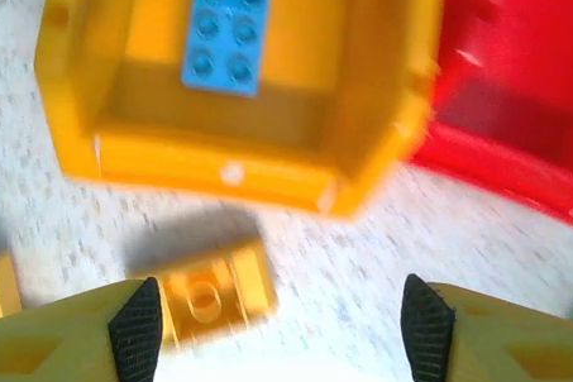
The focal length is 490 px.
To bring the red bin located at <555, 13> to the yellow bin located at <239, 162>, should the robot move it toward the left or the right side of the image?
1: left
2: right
1
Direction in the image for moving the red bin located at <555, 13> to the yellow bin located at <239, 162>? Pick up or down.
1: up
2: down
2
